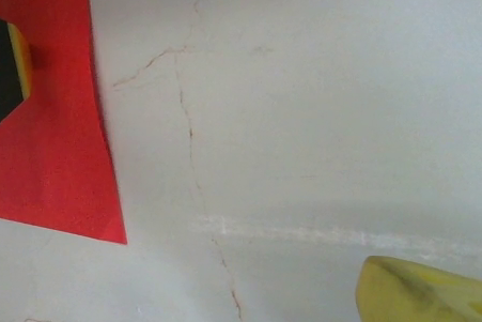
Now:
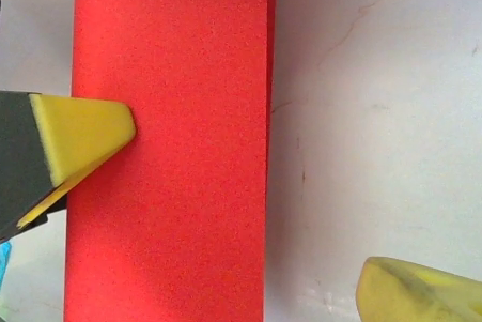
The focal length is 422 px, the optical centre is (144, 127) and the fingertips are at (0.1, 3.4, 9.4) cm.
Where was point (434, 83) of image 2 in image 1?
[317, 19]
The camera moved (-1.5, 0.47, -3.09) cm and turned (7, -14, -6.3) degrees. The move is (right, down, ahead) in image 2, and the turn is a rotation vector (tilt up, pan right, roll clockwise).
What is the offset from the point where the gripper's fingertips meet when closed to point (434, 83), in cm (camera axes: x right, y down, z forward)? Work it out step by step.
Same point in image 1: (317, 19)
Lens distortion: small, but the parallax is too slight for a reliable depth
Depth ≈ 15.2 cm
Right of the camera ≈ 10.6 cm
Down from the camera ≈ -1.6 cm
Offset = (right, down, depth) − fingertips = (10.6, -1.6, 15.2) − (0.1, 3.4, 9.4) = (10.5, -5.0, 5.8) cm
Is that point where the fingertips would close? no
